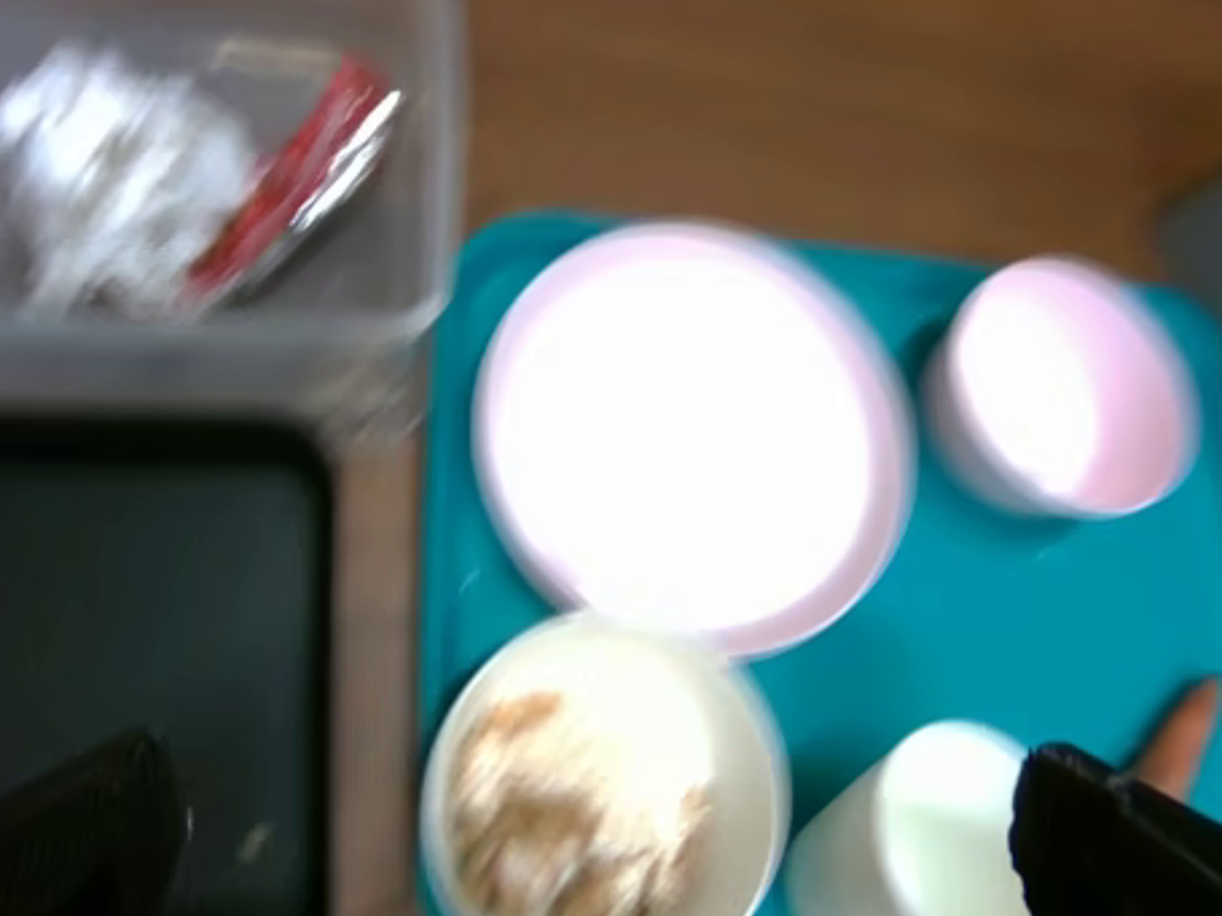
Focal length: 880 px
Prompt: Grasp planning: width of the smooth white cup near [1056, 385]? Measure in centimetres. Format: JSON
Response: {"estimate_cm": 12.3}

Prompt: What's the straight distance from the teal tray near [1038, 624] over to the smooth white cup near [1056, 385]? Measure in centimetres. Format: JSON
Response: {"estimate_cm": 12.1}

